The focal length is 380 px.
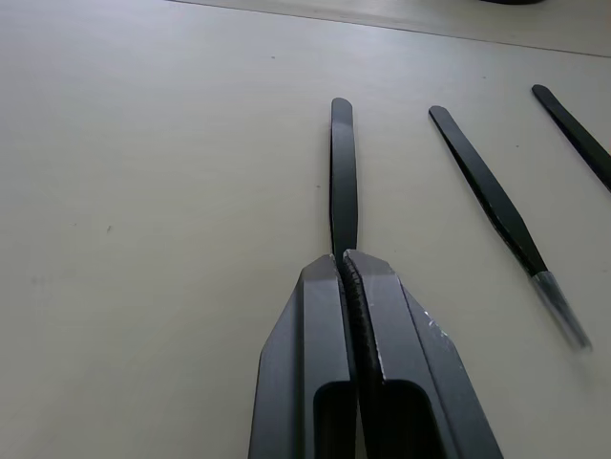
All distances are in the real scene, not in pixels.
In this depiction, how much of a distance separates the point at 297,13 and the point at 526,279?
17.9 centimetres

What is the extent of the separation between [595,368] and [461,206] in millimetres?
60

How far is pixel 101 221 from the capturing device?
110 mm

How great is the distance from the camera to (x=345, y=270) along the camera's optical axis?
93 millimetres

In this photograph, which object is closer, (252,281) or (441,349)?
(441,349)

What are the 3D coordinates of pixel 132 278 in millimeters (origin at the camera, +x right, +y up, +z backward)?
(-47, -14, -99)

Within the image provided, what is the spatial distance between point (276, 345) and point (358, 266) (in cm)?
2.8

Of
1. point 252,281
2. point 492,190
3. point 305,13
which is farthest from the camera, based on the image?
point 305,13

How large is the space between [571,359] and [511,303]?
1.9 centimetres

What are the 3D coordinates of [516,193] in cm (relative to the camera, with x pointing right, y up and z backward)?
(7.5, 1.1, -13.2)

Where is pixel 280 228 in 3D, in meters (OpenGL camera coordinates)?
(-0.008, -0.001, -0.113)

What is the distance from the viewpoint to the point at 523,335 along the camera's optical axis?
99 mm

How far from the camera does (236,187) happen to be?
0.122m

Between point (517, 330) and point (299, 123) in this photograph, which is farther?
point (299, 123)

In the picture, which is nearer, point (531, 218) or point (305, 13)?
point (531, 218)

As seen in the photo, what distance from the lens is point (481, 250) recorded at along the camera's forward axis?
0.382 ft

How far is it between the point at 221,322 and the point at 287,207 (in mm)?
44

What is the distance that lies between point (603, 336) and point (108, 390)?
12.7 centimetres

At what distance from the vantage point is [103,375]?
0.084 meters

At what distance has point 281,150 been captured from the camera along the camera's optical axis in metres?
0.134

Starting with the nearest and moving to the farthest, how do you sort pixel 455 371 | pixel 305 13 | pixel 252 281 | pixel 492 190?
1. pixel 455 371
2. pixel 252 281
3. pixel 492 190
4. pixel 305 13

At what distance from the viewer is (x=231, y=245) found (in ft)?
0.353

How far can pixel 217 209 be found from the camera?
0.115 meters
